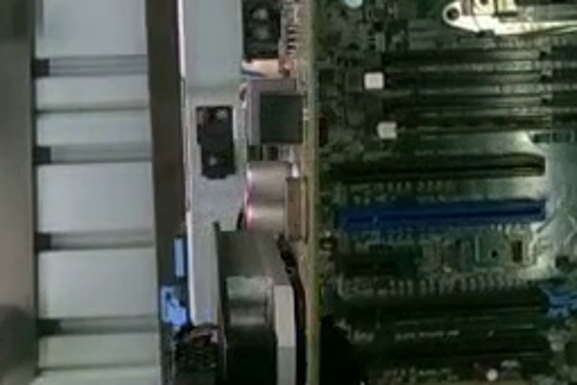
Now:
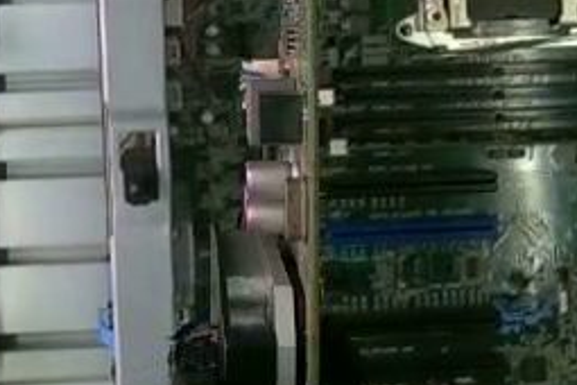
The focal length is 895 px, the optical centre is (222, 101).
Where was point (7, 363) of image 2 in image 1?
[53, 348]
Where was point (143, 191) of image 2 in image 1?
[222, 164]
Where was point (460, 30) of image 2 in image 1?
[507, 14]
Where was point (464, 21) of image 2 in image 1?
[511, 5]
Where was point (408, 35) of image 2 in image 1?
[455, 19]
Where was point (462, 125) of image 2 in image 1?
[509, 110]
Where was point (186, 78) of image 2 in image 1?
hidden
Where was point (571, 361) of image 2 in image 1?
out of view
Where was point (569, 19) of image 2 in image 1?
out of view
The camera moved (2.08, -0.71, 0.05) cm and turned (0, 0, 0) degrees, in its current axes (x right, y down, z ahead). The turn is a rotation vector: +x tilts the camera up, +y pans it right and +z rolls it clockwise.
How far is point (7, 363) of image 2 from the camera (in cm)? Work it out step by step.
Same point in image 1: (53, 348)
Lens distortion: small
Without the rotation = (53, 348) rotated by (0, 0, 0) degrees = (53, 348)
Shift in x = 53 − 7 = 46 px
Pixels from centre = 53 − 222 = -169 px
Depth = (focal length × move right − pixels from centre × move ahead) ÷ shift = (895 × 2.08 − (-169) × 0.05) ÷ 46 = (1861.6 − (-8.45)) ÷ 46 = 1870.05 ÷ 46 = 40.7 cm
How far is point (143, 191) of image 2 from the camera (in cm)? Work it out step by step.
Same point in image 1: (222, 164)
Lens distortion: small
Without the rotation = (222, 164) rotated by (0, 0, 0) degrees = (222, 164)
Shift in x = 222 − 143 = 79 px
Pixels from centre = 222 − 222 = 0 px
Depth = (focal length × move right − pixels from centre × move ahead) ÷ shift = (895 × 2.08 − 0 × 0.05) ÷ 79 = (1861.6 − 0) ÷ 79 = 1861.6 ÷ 79 = 23.6 cm
